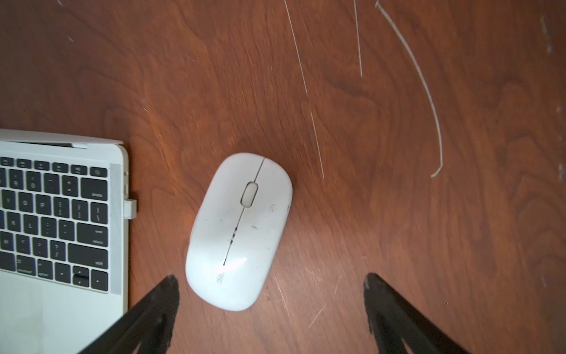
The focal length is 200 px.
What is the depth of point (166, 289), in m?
0.090
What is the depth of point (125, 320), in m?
0.073
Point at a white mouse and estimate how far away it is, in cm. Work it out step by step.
Pixel: (238, 229)
Edge pixels: (196, 216), (278, 246)
Apparent size = √((278 - 196)² + (246 - 216)²) = 87 px
True size ≈ 5.8 cm
Depth = focal length · true size / apparent size = 200 · 5.8 / 87 = 13.3 cm
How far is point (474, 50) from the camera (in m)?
0.131
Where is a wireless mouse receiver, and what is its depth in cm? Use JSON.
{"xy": [130, 209], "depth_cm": 16.8}
